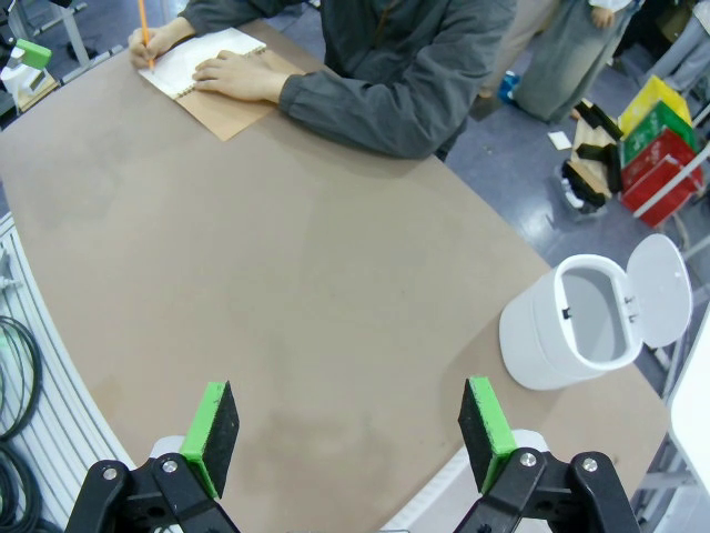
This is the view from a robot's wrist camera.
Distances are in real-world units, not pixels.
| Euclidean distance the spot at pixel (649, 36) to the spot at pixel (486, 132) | 2912 millimetres |
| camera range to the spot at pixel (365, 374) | 460 millimetres |
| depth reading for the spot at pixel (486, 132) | 1877 millimetres |
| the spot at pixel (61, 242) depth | 468 millimetres |
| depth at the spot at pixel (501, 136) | 1885 millimetres |
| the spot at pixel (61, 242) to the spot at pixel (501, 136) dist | 1958 millimetres |
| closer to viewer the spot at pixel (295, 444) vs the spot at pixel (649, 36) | the spot at pixel (295, 444) |
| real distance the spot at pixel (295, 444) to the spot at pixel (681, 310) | 436 millimetres |
